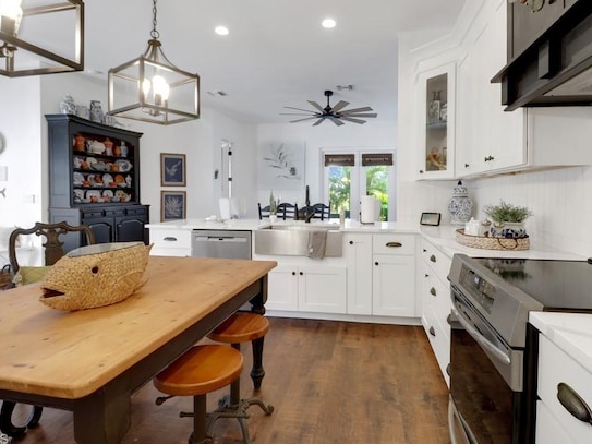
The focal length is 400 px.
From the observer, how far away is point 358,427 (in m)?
1.98

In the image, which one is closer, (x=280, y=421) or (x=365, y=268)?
(x=280, y=421)

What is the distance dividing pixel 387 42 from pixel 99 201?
430cm

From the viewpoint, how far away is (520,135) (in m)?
1.90

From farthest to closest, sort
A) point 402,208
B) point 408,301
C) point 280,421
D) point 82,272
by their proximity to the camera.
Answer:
point 402,208 > point 408,301 > point 280,421 > point 82,272

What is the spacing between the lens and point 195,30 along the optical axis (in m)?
3.92

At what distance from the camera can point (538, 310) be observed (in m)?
1.06

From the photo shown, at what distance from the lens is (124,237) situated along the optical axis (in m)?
5.89

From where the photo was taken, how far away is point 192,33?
4.00 meters

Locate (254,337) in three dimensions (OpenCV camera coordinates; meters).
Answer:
(-0.21, 0.58, 2.00)

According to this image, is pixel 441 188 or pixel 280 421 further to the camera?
pixel 441 188

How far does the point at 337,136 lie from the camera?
8980 millimetres

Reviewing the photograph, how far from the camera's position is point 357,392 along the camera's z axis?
91.6 inches

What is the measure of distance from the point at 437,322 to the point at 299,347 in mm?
1038

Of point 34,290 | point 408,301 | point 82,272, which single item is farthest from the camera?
point 408,301

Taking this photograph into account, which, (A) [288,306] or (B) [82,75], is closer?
(A) [288,306]

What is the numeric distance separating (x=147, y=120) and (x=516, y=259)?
7.02 ft

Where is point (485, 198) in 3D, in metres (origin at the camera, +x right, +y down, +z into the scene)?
(1.56, -0.20, 3.37)

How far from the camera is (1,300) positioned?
56.6 inches

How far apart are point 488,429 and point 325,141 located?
812cm

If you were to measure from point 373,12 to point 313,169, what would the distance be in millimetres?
5606

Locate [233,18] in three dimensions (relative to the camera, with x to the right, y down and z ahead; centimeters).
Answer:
(-57, -187, 366)

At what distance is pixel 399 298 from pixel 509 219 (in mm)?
1321
